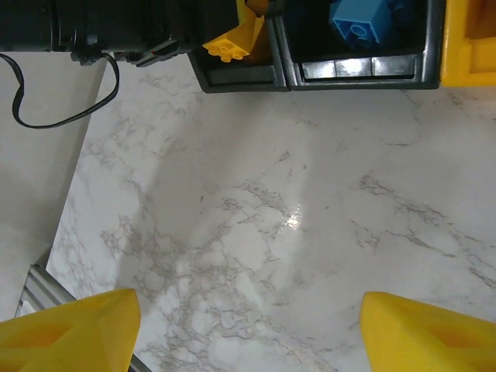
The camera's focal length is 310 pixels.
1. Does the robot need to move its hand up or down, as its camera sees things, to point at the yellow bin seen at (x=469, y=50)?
Up
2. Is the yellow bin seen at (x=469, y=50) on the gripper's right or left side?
Right
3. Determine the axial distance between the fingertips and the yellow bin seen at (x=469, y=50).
13.4cm
